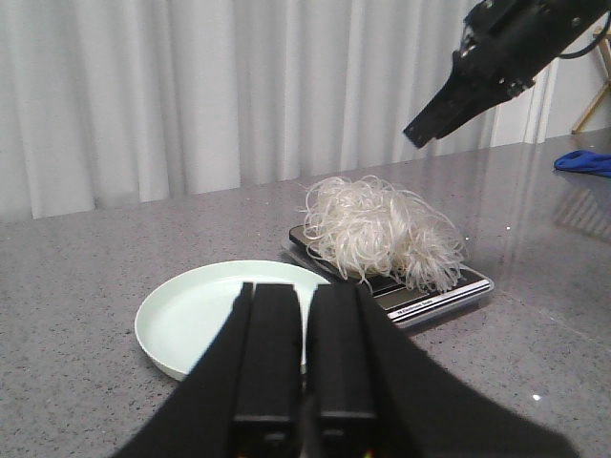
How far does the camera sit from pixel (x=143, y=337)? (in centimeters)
about 39.2 centimeters
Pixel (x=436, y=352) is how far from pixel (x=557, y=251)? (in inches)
about 11.4 inches
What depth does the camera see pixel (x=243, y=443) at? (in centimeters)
about 7.3 centimeters
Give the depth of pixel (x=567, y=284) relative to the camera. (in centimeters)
about 51.3 centimeters
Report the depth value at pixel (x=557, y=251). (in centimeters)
about 59.4 centimeters
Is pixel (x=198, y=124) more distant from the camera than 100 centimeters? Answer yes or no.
no
